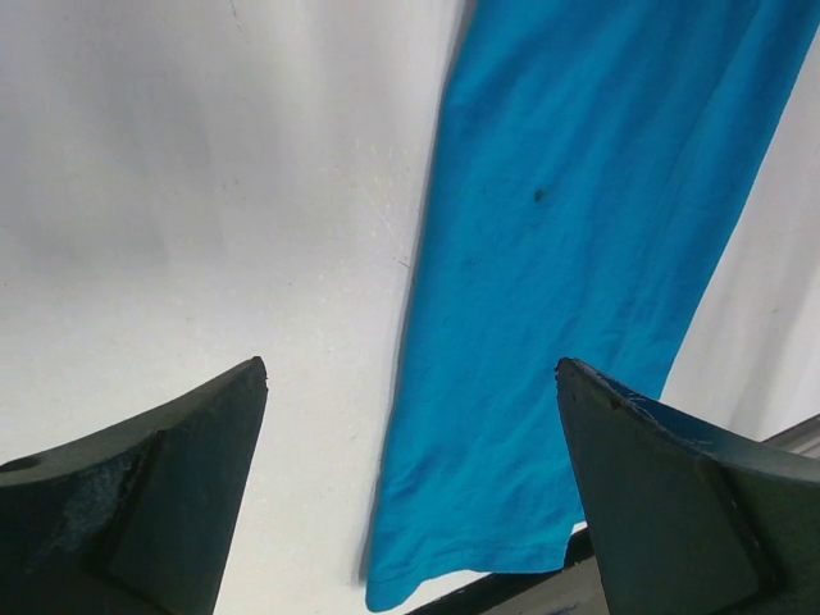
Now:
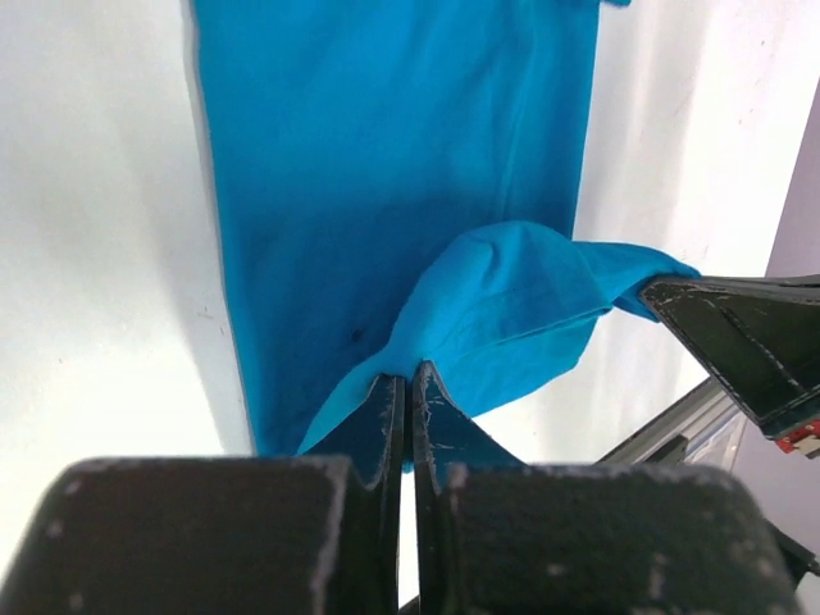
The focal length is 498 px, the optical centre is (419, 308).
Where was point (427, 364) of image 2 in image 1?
moved
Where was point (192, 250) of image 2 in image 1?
[394, 214]
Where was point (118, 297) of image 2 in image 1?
[329, 249]
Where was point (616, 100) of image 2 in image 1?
[796, 109]
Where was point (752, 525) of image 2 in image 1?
on the gripper
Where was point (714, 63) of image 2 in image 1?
out of view
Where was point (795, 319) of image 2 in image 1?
out of view
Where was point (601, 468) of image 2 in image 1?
on the gripper
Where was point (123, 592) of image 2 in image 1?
on the gripper
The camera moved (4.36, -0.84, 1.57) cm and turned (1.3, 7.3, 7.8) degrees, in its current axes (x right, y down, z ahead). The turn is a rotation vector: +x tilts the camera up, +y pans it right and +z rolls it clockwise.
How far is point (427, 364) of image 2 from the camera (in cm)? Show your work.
Match in image 1: it moved, so can't triangulate
Estimated depth ≈ 13.6 cm
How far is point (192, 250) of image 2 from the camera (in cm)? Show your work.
Match in image 1: (394, 214)
Lens distortion: small
Corrected for the turn = (394, 214) rotated by (-1.3, -7.3, -7.8) degrees = (318, 233)
Parallax in x = 318 - 192 = 126 px
Pixels from centre = 318 - 419 = -101 px
Depth = (focal length · move right - pixels from centre · move ahead) / parallax = (498 · 4.36 - (-101) · 1.57) / 126 = (2171.28 - (-158.57)) / 126 = 2329.85 / 126 = 18.5 cm
